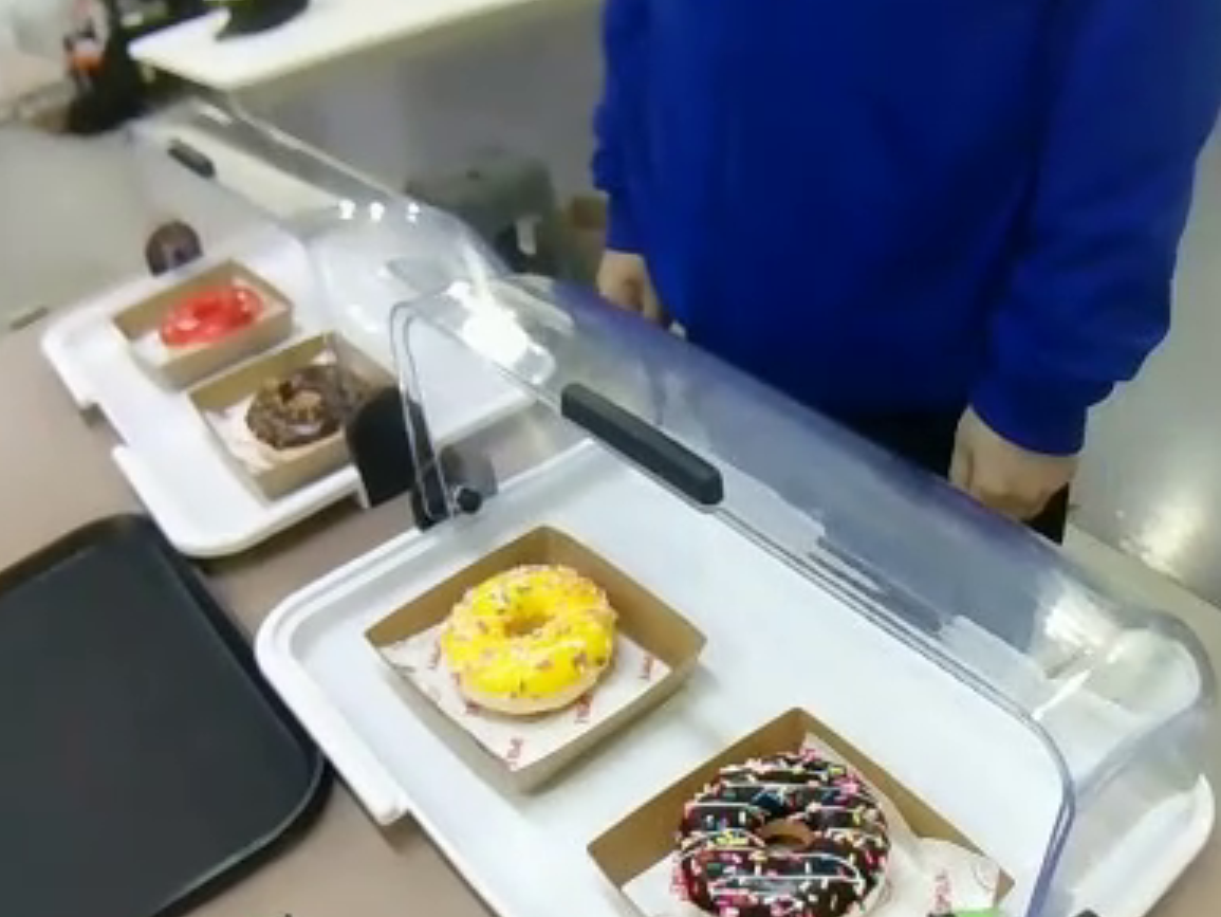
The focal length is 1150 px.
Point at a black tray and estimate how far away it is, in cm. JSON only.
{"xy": [77, 750], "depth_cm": 59.6}
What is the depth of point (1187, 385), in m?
2.292
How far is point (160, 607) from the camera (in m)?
0.682
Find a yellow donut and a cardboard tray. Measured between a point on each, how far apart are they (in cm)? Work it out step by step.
Yellow donut: pixel (531, 636), depth ≈ 58.4 cm
Cardboard tray: pixel (648, 620), depth ≈ 60.6 cm
Gap in the image plane ≈ 6.0 cm
Depth gap = 60.6 - 58.4 = 2.2 cm
Distance = √(gap in the image plane² + depth gap²) = √(6.0² + 2.2²) = 6.4 cm
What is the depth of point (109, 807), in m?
0.564
